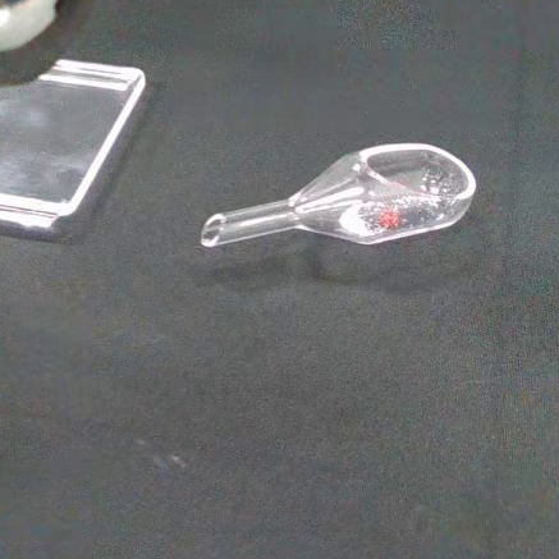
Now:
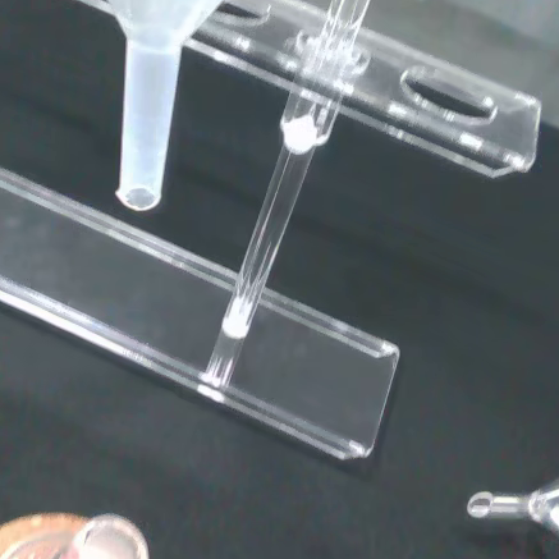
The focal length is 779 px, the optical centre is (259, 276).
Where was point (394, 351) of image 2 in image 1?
[138, 77]
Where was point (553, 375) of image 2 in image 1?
[381, 43]
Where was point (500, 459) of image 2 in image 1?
[280, 168]
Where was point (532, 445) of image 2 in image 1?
[332, 138]
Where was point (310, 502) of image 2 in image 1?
out of view
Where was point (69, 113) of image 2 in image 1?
out of view
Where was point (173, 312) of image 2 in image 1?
out of view
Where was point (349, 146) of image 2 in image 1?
out of view
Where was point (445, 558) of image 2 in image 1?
[171, 309]
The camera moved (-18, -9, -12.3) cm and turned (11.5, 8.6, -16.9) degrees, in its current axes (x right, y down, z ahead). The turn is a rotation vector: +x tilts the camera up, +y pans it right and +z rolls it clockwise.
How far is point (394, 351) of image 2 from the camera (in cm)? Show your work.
In image 1: (138, 77)
Lens distortion: small
With the camera's turn undone = (138, 77) rotated by (-11.5, -8.6, 16.9) degrees = (63, 189)
Parallax in x = 63 - 394 = -331 px
Pixels from centre = 63 - 259 = -196 px
Depth = (focal length · move right - pixels from centre · move ahead) / parallax = (779 · (-18) - (-196) · (-12.3)) / (-331) = (-14022 - 2410.8) / (-331) = -16432.8 / (-331) = 49.6 cm
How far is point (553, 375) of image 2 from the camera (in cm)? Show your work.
In image 1: (381, 43)
Lens distortion: small
With the camera's turn undone = (381, 43) rotated by (-11.5, -8.6, 16.9) degrees = (299, 232)
Parallax in x = 299 - 553 = -254 px
Pixels from centre = 299 - 259 = 40 px
Depth = (focal length · move right - pixels from centre · move ahead) / parallax = (779 · (-18) - 40 · (-12.3)) / (-254) = (-14022 - (-492)) / (-254) = -13530 / (-254) = 53.3 cm
